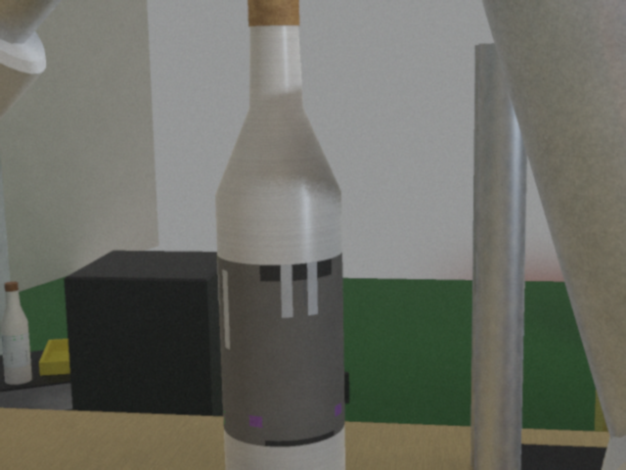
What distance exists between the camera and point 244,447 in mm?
590

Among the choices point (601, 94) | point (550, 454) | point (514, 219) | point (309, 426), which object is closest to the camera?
point (601, 94)

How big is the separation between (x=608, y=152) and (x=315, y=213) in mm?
356

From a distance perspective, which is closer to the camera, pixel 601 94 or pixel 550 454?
pixel 601 94

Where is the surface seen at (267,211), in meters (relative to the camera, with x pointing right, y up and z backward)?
(-0.026, 0.013, -0.556)

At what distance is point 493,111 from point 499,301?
7.9 centimetres

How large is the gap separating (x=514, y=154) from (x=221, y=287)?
0.239m

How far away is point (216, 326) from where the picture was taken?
171.0 centimetres

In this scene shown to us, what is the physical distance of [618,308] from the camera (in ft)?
0.723

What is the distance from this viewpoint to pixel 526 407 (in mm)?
3242

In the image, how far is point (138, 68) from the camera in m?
5.801

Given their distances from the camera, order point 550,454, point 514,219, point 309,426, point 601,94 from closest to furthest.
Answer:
point 601,94, point 514,219, point 309,426, point 550,454

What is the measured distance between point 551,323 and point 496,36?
4.129 meters

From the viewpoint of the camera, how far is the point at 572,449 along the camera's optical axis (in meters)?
0.628

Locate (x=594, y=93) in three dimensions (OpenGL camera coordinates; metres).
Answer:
(0.061, 0.030, -0.212)

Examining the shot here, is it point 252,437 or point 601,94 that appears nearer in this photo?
point 601,94

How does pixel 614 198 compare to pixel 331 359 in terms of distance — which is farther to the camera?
pixel 331 359

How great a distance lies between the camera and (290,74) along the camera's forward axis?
0.567 metres

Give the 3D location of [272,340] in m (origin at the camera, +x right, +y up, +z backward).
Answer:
(-0.023, -0.061, -0.570)

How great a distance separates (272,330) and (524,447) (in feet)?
0.626

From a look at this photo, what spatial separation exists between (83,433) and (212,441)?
0.320 feet

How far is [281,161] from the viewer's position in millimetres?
560

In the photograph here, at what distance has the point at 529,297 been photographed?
4.677 metres
